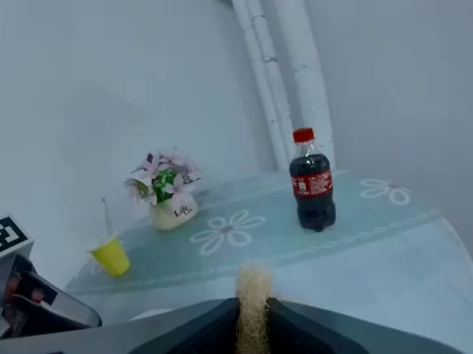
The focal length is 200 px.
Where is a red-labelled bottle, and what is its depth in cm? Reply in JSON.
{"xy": [311, 180], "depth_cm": 26.9}
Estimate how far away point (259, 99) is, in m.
0.677
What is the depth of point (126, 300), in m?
0.274
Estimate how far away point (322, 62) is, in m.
0.527
